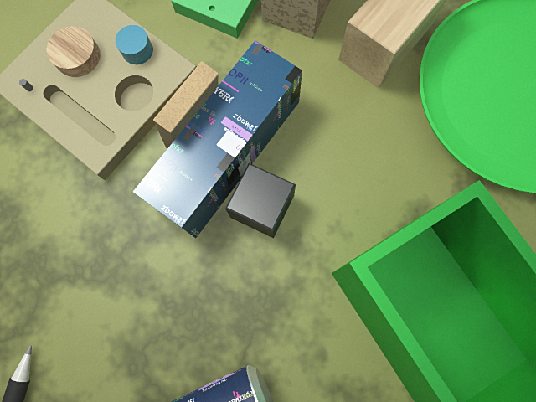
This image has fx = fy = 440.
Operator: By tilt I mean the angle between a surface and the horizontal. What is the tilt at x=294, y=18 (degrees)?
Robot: 90°
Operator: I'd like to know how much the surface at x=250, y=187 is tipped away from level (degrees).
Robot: 0°
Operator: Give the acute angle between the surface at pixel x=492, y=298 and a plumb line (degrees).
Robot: 0°
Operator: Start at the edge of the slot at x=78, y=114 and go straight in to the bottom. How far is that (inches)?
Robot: 0.4 inches
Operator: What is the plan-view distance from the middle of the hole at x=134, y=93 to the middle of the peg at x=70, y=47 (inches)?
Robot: 2.3 inches
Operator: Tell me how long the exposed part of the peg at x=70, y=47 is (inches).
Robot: 0.5 inches
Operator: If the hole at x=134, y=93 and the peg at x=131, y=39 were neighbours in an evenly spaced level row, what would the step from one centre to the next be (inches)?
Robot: 1.5 inches
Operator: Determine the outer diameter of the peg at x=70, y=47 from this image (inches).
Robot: 1.5 inches
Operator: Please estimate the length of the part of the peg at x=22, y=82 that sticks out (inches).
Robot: 0.4 inches
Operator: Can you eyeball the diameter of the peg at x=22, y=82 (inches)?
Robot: 0.2 inches
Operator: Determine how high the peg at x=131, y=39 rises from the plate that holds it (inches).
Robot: 0.6 inches
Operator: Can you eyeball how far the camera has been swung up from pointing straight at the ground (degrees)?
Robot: 13°
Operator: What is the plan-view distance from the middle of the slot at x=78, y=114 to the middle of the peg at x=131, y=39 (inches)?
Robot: 2.8 inches
